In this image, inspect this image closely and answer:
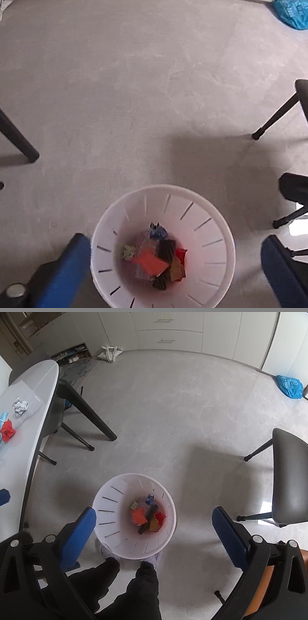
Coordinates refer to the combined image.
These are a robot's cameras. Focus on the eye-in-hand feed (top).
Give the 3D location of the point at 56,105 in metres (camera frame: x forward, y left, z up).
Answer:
(1.142, 0.467, 0.237)

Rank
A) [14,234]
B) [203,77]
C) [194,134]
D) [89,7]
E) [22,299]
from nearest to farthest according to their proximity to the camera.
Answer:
[22,299]
[14,234]
[194,134]
[203,77]
[89,7]

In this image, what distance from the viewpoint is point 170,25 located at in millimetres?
1464

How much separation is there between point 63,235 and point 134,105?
64.5cm

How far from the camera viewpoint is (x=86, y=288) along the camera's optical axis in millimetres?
812

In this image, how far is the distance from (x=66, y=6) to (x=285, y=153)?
167.1cm

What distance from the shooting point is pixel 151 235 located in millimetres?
610

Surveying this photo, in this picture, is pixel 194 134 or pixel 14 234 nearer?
pixel 14 234

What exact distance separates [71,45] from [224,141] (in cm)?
99.2

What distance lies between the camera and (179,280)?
0.575m

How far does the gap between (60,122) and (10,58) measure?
2.038ft

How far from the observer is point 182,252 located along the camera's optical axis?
60.5cm

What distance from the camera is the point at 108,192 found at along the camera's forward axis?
3.228 feet

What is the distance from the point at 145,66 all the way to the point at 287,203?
0.968 metres

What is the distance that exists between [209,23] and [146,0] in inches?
18.90

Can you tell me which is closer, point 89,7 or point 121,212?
point 121,212

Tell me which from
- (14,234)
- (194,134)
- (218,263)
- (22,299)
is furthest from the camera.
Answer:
(194,134)

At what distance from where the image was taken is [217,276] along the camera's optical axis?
43.1cm

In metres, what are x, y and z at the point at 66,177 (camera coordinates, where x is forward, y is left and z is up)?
(0.996, 0.359, -0.090)

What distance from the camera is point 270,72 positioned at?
1377mm

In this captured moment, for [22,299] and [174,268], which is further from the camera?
[174,268]

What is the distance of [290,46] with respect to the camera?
1.542 metres

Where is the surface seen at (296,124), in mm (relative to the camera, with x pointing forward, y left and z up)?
(1224, -763, 170)
